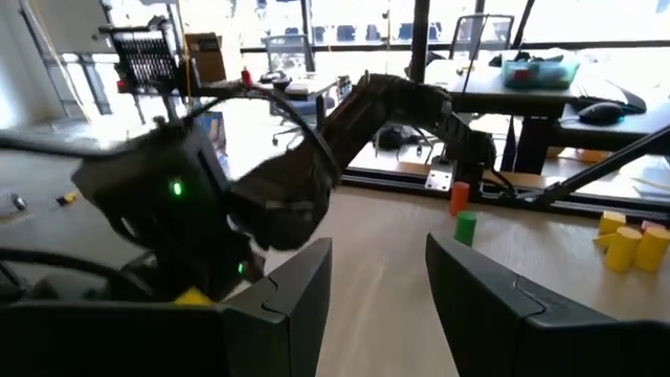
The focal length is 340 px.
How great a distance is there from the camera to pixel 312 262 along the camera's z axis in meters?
0.081

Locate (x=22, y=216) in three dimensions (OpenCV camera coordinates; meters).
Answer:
(-2.239, 0.174, 2.378)

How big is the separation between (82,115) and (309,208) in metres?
5.110

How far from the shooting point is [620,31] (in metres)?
2.822

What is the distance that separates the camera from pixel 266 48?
347.6 cm

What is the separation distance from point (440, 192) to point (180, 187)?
1.957 feet

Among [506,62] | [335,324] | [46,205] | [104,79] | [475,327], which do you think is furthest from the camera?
[104,79]

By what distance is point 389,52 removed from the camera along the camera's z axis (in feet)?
10.525

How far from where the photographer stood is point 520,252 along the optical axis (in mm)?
553

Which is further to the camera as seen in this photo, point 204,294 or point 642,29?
point 642,29

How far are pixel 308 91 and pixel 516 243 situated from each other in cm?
171.1

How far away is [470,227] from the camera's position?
54.5 cm

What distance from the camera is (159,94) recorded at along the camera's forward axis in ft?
7.716

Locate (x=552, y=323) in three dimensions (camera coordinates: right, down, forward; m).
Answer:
(0.034, 0.021, 0.054)

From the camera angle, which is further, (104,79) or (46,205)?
(104,79)

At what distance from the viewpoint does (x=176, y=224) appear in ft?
0.702

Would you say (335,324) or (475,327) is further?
(335,324)

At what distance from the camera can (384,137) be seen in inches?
123.82

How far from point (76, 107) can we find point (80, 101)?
232 millimetres

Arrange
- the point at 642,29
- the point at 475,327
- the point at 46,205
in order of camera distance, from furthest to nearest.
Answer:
1. the point at 642,29
2. the point at 46,205
3. the point at 475,327

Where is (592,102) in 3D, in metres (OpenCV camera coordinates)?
(0.735, -0.260, 0.970)

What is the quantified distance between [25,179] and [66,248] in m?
1.472

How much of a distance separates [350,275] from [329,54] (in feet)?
10.806
